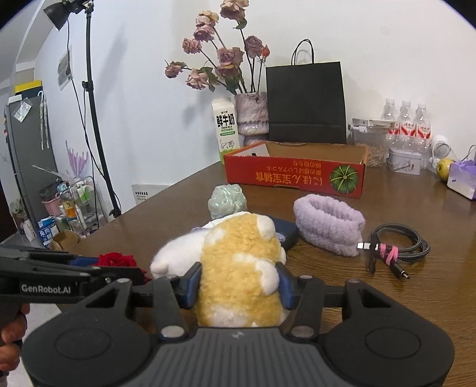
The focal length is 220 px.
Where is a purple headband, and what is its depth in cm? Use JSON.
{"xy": [329, 228], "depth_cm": 23.8}
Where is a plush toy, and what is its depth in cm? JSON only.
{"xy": [238, 268], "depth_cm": 10.8}
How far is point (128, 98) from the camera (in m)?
1.018
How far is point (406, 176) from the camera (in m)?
0.489
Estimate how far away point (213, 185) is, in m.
0.560
